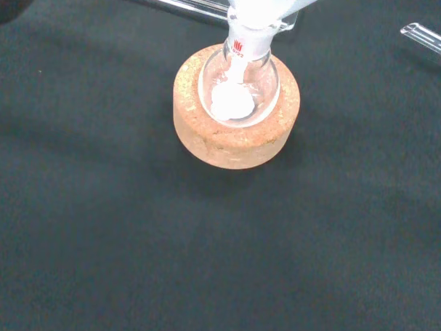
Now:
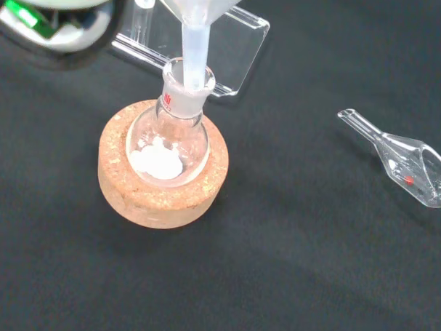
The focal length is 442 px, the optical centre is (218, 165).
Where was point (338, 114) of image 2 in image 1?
[401, 31]
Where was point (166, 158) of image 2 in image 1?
[240, 98]
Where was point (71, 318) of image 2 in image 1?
[177, 258]
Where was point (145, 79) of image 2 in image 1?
[200, 28]
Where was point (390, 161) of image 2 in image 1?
out of view
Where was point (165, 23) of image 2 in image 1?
out of view
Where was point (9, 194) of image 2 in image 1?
[99, 155]
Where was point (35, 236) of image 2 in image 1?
[130, 189]
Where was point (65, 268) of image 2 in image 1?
[163, 214]
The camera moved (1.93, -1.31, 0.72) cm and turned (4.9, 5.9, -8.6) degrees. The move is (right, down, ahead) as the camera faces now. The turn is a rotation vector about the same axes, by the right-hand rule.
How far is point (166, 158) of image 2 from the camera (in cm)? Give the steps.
Same point in image 1: (240, 98)
Lens distortion: small
Corrected for the turn = (240, 98) rotated by (-4.9, -5.9, 8.6) degrees = (201, 137)
Disparity in x = 201 - 166 = 35 px
Pixels from centre = 201 - 218 = -17 px
Depth = (focal length * move right - pixels from centre * move ahead) / disparity = (442 * 1.93 - (-17) * 0.72) / 35 = (853.06 - (-12.24)) / 35 = 865.3 / 35 = 24.7 cm
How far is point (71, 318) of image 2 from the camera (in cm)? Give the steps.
Same point in image 1: (177, 258)
Lens distortion: small
Corrected for the turn = (177, 258) rotated by (-4.9, -5.9, 8.6) degrees = (112, 289)
Disparity in x = 112 - 71 = 41 px
Pixels from centre = 112 - 218 = -106 px
Depth = (focal length * move right - pixels from centre * move ahead) / disparity = (442 * 1.93 - (-106) * 0.72) / 41 = (853.06 - (-76.32)) / 41 = 929.38 / 41 = 22.7 cm
